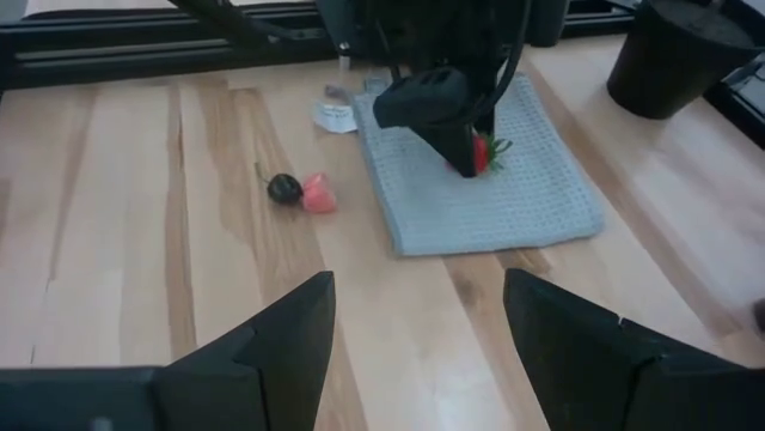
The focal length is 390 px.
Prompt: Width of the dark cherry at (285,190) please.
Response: 1.0 inches.

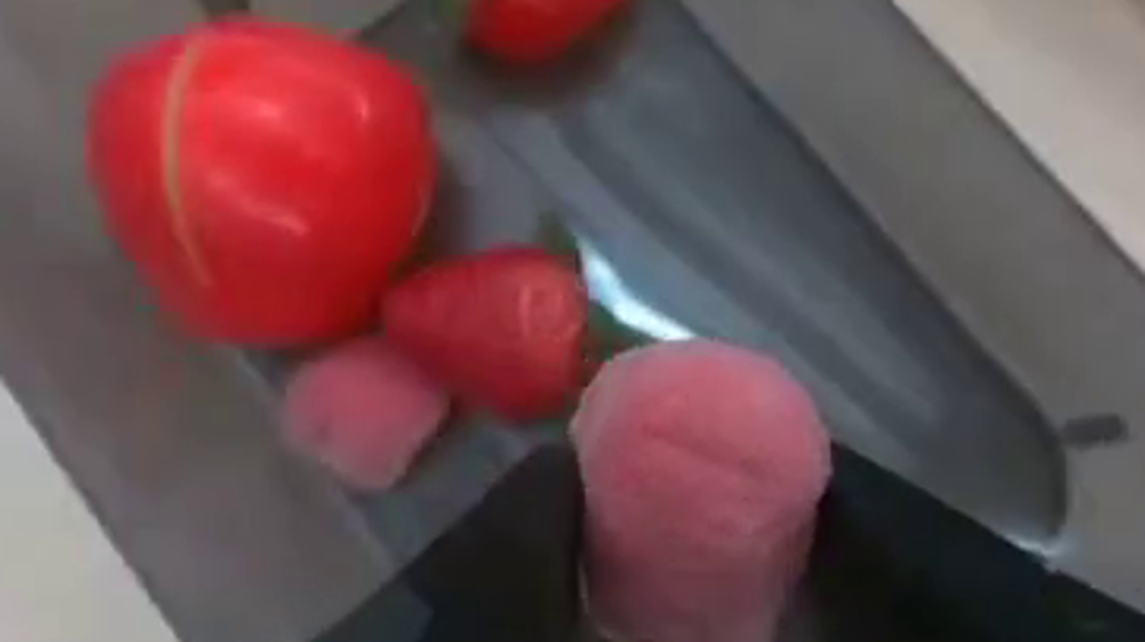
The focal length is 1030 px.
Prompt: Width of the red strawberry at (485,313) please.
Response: 1.5 inches.

